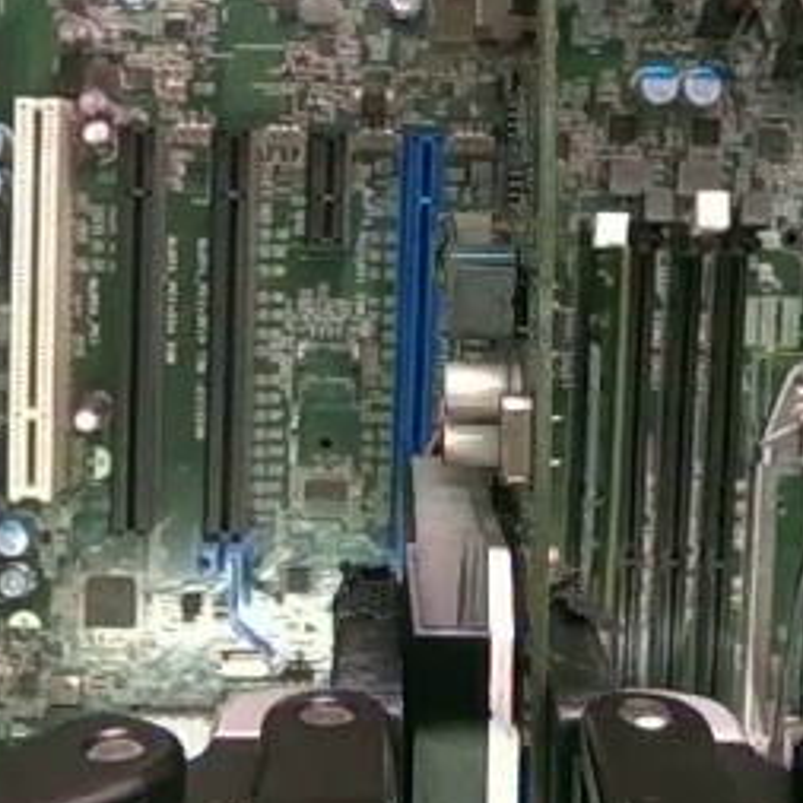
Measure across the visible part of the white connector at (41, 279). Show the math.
Actual size ≈ 8.4 cm
Endpoints: (38, 499), (44, 99)
Size in pixels = √((44 − 38)² + (499 − 99)²) = 400 px
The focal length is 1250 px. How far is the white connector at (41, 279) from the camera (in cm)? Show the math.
Depth = focal length × actual size / size in pixels = 1250 × 8.4 / 400 = 26.2 cm
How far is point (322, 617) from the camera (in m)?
0.278
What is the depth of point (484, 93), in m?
0.275
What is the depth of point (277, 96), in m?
0.274
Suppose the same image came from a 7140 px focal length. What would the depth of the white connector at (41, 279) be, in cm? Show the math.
Depth = focal length × actual size / size in pixels = 7140 × 8.4 / 400 = 149.9 cm
